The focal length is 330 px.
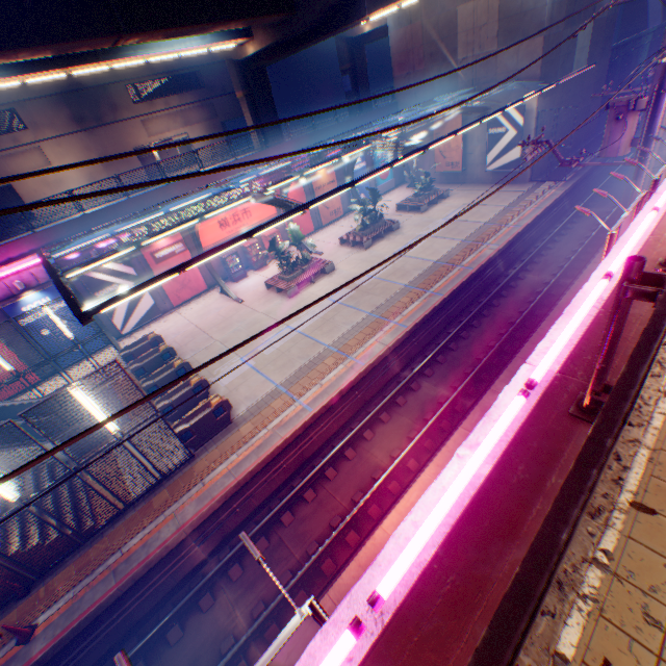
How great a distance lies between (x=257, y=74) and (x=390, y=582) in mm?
38470

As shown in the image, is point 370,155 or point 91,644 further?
point 370,155

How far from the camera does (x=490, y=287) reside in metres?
18.6

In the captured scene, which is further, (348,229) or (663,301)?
(348,229)

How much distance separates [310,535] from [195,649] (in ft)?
12.8

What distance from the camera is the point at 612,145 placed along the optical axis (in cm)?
1093

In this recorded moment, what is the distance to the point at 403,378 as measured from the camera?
47.6 ft

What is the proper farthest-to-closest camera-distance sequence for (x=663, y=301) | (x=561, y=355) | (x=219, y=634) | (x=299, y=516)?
(x=299, y=516), (x=219, y=634), (x=561, y=355), (x=663, y=301)

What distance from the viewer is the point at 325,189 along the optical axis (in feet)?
91.9

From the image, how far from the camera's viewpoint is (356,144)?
1695cm

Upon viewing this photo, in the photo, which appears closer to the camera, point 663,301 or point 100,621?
point 663,301

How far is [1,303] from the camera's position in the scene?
1694 cm

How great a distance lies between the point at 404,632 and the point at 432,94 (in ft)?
115

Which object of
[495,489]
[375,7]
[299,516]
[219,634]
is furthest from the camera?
[375,7]

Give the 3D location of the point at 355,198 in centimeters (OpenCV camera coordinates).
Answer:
(194, -1169, 2889)

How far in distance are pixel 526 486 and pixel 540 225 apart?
25.1 m

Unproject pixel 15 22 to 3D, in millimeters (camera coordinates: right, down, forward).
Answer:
(-13433, -13125, 14070)

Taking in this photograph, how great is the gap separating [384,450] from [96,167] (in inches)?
1561

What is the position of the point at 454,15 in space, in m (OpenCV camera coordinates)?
(8.78, -23.03, 24.12)

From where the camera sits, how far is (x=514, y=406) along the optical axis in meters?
3.06

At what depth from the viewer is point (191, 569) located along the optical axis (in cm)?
1042

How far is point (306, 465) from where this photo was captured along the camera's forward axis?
12570 mm

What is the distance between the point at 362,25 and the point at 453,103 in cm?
1543
